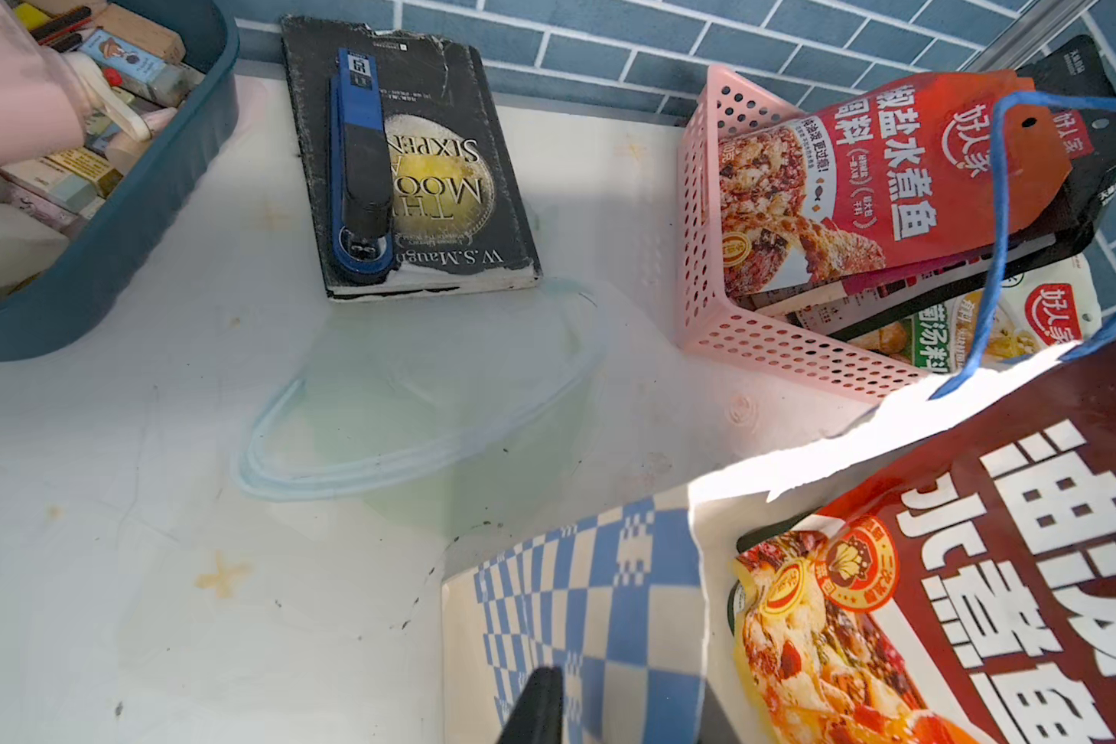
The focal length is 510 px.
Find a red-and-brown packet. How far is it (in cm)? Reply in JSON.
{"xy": [854, 189], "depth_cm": 41.5}
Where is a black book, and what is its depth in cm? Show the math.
Location: (440, 170)
Edge pixels: (304, 170), (502, 134)
Size in pixels = √((502 - 304)² + (170 - 134)²) = 201 px
Actual size ≈ 14.9 cm
Distance from the camera = focal length × actual size / size in pixels = 510 × 14.9 / 201 = 37.8 cm
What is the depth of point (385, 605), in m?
0.30
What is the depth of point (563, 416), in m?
0.39
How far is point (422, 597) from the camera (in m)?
0.31
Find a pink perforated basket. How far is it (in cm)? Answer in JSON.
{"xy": [746, 339], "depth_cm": 43.2}
